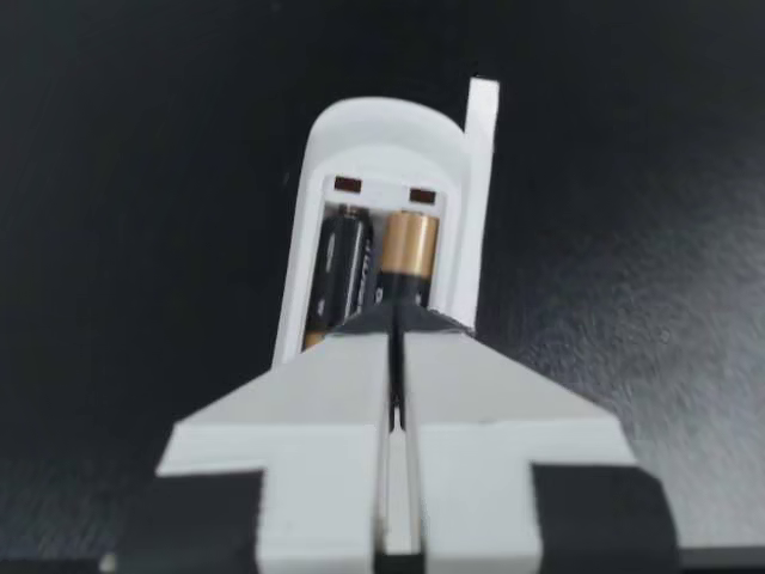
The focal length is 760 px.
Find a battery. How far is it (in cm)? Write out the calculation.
Pixel: (343, 254)
Edges: (313, 275), (365, 283)
Size in the image = sqrt((365 - 313)**2 + (283 - 275)**2) = 53 px
Actual size ~ 1.4 cm
Depth = focal length * actual size / size in the image = 760 * 1.4 / 53 = 20.1 cm
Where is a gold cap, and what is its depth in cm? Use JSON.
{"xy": [412, 232], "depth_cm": 19.3}
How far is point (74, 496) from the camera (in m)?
0.20
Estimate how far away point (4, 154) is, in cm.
22.4
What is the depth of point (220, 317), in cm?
21.8
